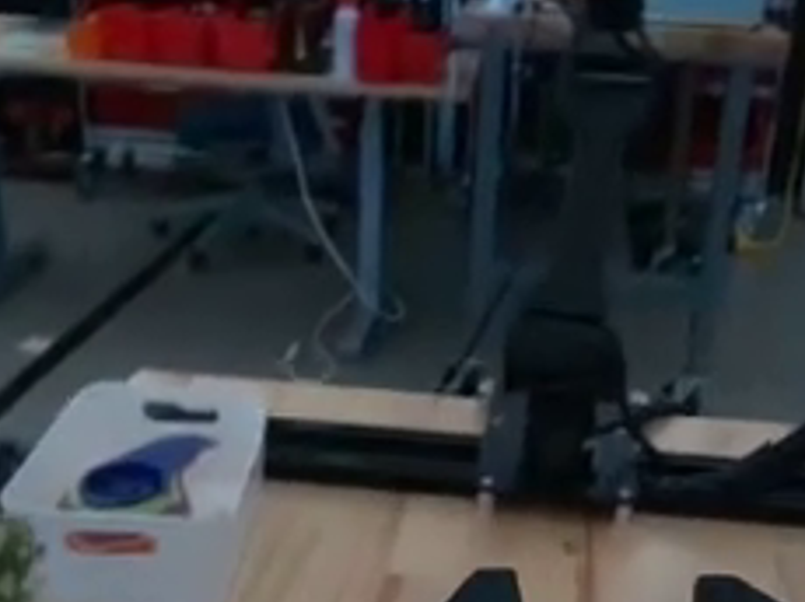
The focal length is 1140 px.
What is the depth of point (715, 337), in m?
3.540
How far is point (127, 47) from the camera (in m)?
3.005
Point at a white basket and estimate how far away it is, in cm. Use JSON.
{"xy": [134, 565], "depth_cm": 70.6}
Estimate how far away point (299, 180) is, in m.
3.665
